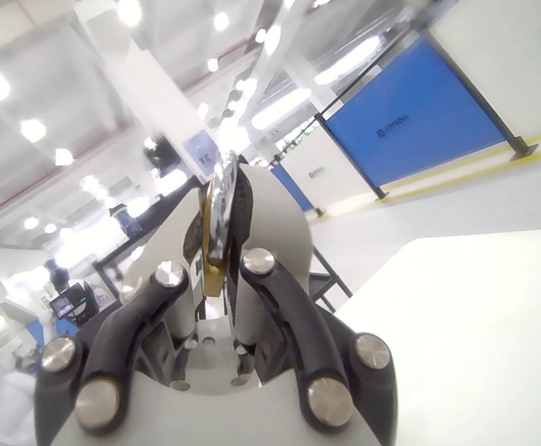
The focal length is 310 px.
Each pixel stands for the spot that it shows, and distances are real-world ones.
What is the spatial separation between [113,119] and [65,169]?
1.31m

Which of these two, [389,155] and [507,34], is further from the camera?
[389,155]

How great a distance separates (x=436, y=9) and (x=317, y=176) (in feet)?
6.77

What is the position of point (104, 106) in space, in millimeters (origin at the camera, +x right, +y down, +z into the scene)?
(-2582, -1822, 4320)

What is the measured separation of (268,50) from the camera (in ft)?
17.18

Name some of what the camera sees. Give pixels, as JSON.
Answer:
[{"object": "padlock", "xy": [218, 227]}]

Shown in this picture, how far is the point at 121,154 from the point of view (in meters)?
5.64

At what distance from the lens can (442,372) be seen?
412 millimetres

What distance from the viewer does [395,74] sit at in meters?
2.23

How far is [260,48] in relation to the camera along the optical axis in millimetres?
5574

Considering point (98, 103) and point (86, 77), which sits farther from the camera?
point (98, 103)

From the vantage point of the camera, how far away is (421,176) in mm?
2761

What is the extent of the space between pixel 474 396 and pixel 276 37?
5761 mm

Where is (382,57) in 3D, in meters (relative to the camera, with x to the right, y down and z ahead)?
(0.810, -1.189, 2.195)

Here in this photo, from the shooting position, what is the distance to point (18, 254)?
18.198 feet

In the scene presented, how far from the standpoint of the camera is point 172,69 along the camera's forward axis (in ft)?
14.90

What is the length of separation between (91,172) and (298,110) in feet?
13.89

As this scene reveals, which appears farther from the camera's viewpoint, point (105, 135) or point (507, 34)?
point (105, 135)
